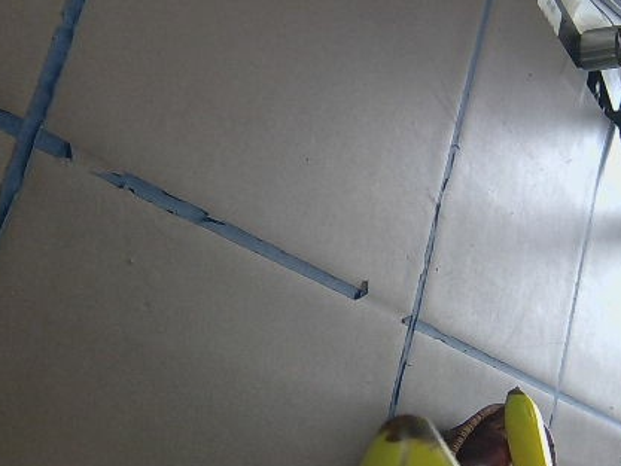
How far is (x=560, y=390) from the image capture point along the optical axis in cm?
92.9

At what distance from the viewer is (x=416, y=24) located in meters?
0.60

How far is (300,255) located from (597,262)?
0.67 metres

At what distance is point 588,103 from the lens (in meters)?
0.95

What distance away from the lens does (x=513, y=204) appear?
2.554 feet

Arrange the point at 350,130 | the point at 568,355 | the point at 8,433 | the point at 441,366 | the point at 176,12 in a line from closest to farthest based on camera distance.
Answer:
the point at 8,433
the point at 176,12
the point at 350,130
the point at 441,366
the point at 568,355

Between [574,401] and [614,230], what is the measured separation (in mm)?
272

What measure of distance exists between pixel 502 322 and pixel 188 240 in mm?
468

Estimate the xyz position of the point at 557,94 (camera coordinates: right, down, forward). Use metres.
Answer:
(0.300, -0.168, 0.861)

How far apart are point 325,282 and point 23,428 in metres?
0.25

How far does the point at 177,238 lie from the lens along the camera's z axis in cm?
41.1

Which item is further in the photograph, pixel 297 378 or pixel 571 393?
pixel 571 393

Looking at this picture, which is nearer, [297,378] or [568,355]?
[297,378]

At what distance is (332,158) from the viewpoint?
1.721ft

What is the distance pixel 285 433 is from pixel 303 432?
0.79 inches

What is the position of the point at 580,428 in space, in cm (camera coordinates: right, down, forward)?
(38.7, 28.1, 99.6)

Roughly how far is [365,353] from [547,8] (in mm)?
587

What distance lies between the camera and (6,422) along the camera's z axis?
0.33m

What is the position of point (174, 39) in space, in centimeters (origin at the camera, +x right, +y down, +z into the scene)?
(-7.9, -11.2, 40.4)

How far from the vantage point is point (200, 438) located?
43.1cm

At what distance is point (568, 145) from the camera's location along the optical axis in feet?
2.95

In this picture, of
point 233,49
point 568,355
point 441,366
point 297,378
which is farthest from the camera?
point 568,355

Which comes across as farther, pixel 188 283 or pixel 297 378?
pixel 297 378
